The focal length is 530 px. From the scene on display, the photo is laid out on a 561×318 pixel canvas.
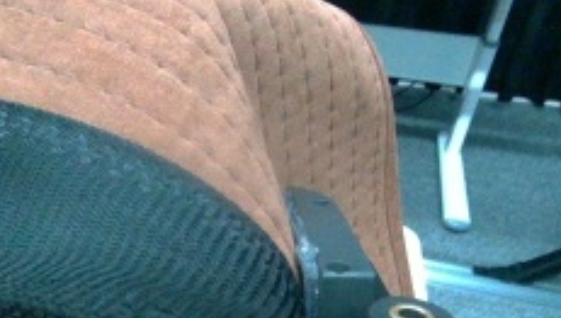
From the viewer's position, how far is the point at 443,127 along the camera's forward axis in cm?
194.5

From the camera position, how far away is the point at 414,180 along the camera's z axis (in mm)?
1660

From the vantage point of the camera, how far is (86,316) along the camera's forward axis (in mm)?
60

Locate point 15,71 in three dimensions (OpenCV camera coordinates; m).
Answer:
(-0.042, -0.014, 0.080)

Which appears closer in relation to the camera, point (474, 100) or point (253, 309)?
point (253, 309)

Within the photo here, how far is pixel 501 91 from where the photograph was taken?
2.16 m

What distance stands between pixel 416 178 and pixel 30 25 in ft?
5.44

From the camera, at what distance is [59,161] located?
0.07 m

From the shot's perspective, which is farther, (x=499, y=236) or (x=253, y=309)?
(x=499, y=236)

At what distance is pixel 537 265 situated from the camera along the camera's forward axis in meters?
1.28

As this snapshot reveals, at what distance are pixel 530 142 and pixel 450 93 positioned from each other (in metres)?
0.36

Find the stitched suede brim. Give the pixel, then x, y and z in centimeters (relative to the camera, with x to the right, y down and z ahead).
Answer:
(100,52), at (-2.9, -1.7, 8.4)

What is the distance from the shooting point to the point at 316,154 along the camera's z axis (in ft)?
0.43

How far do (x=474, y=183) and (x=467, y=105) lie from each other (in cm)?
23.5

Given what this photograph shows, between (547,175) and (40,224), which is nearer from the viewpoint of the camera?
(40,224)

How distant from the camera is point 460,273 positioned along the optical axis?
4.369ft

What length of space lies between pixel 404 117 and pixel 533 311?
35.66 inches

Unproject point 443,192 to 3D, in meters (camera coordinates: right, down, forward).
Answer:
(0.464, 0.102, 1.593)
